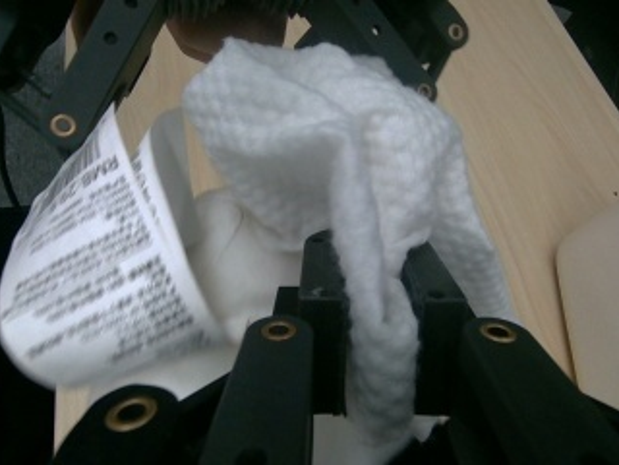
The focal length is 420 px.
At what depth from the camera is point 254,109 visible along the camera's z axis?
0.09m

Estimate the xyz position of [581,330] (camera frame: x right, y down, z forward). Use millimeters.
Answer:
(216, 78, 326)

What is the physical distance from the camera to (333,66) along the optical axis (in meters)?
0.09

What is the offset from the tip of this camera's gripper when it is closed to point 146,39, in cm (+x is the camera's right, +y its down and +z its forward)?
(-5.8, -6.1, 0.7)

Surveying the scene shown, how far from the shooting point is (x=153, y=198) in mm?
110

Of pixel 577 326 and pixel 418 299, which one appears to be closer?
pixel 418 299

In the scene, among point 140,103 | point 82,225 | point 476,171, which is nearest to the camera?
point 82,225

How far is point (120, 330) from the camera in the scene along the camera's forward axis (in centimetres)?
11.4

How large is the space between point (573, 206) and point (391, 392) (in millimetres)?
426

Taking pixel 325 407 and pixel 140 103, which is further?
pixel 140 103

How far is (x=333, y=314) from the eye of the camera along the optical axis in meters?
0.07

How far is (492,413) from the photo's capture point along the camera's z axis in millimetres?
56

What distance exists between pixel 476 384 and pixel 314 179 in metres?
0.05

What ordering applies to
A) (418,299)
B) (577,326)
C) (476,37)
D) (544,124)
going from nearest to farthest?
(418,299) → (577,326) → (544,124) → (476,37)

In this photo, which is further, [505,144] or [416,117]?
[505,144]

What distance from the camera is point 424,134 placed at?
0.08 m

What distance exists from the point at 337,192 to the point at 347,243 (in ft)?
0.03

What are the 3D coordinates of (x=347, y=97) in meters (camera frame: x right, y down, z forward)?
(0.008, -0.028, 0.087)

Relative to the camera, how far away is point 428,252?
0.302ft

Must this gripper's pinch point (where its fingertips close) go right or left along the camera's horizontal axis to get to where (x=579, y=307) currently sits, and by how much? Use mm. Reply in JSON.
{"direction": "right", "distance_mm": 206}

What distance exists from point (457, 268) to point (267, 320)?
5.7 cm

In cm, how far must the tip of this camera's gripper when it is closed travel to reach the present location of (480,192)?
33.2

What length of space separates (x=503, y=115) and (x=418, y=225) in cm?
43.4

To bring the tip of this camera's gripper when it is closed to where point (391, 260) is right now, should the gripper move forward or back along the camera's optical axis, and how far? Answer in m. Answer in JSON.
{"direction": "back", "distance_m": 0.026}

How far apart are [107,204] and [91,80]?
0.03 m

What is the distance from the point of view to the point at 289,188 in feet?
0.30

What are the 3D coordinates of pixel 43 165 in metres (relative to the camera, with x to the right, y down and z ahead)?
(-0.651, -0.164, 1.042)
